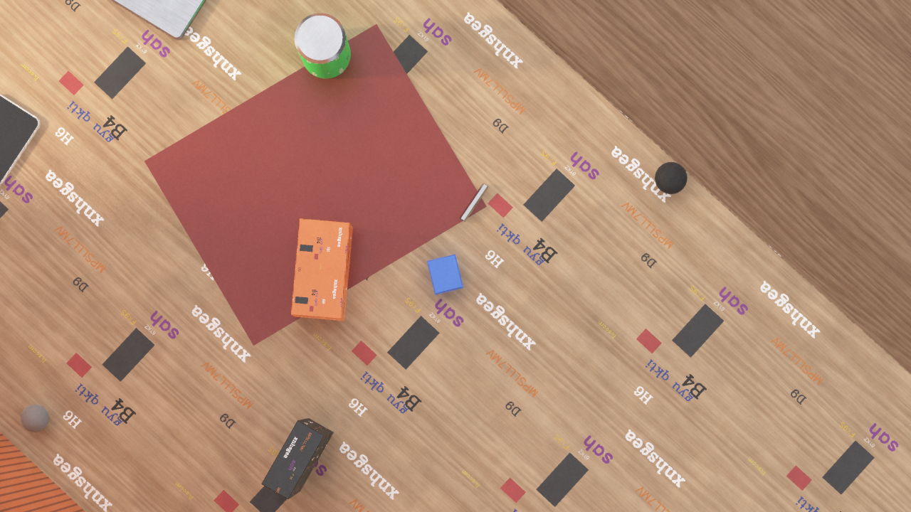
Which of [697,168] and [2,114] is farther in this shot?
[697,168]

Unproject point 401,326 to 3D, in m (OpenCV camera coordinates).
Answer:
(-0.072, 0.094, 2.476)

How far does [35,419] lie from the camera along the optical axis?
2.430 m

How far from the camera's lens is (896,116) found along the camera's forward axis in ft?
10.513

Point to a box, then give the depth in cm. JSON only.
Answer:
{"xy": [322, 269], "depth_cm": 240.6}

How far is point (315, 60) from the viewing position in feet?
7.799

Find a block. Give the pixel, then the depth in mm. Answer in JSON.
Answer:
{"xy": [445, 274], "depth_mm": 2456}

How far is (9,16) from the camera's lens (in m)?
2.505

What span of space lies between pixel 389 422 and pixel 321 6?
0.567 meters

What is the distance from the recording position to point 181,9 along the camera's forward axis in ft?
8.181

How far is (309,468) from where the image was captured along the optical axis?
235.7cm

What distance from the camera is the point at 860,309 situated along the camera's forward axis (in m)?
3.180

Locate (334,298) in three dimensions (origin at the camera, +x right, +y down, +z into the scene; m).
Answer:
(-0.156, 0.055, 2.404)

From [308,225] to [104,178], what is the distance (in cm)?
29.7

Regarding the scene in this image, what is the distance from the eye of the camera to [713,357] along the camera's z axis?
2.473 m

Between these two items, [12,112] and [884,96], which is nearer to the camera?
[12,112]

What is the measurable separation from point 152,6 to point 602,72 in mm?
973

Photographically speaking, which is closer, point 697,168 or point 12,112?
point 12,112

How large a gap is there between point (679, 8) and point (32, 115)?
122.4 cm
